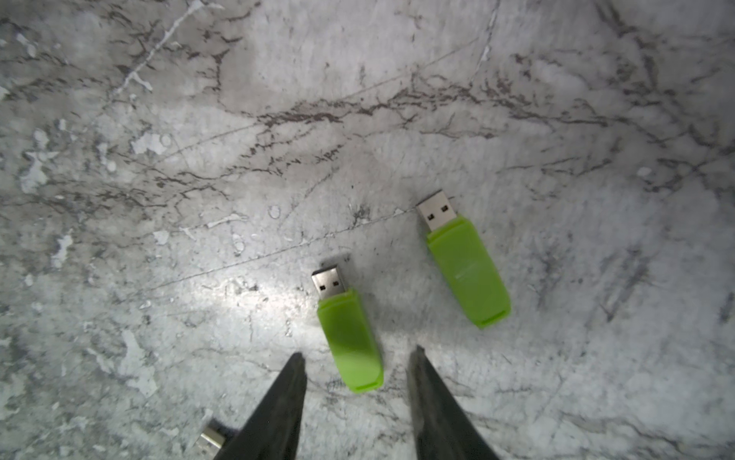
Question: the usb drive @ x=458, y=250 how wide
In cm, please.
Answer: Somewhere near 1.9 centimeters.

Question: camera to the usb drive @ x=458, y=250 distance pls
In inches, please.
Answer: Maybe 4.0 inches.

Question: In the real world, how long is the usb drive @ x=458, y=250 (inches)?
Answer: It's 2.2 inches long.

